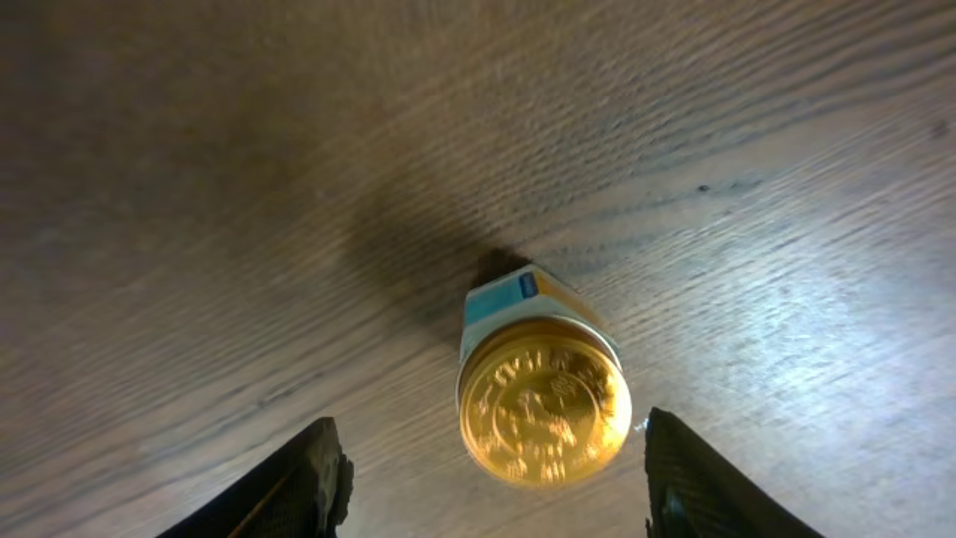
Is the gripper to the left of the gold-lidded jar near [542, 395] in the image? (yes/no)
yes

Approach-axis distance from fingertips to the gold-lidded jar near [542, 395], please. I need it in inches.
0.5 inches

